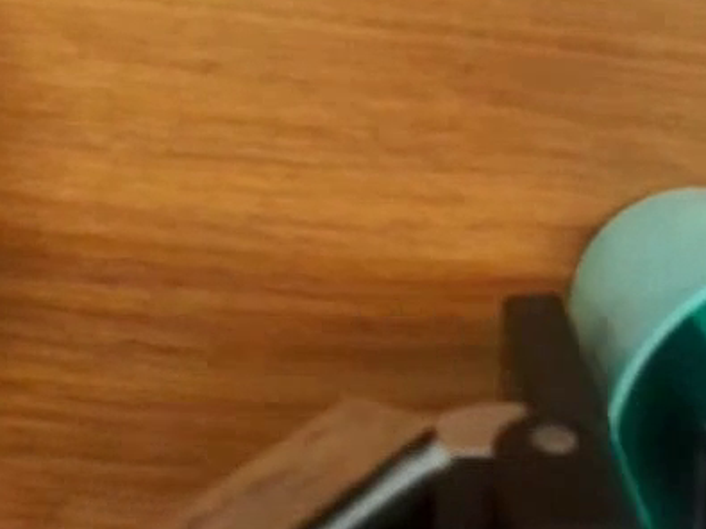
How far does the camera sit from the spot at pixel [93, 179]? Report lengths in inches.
8.9 inches
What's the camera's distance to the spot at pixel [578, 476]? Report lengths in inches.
4.8 inches
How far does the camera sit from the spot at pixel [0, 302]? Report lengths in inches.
9.1 inches
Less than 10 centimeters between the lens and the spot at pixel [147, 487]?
No
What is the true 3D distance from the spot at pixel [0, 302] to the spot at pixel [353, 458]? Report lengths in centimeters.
12.8 centimeters
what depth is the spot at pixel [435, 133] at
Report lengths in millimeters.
220 millimeters
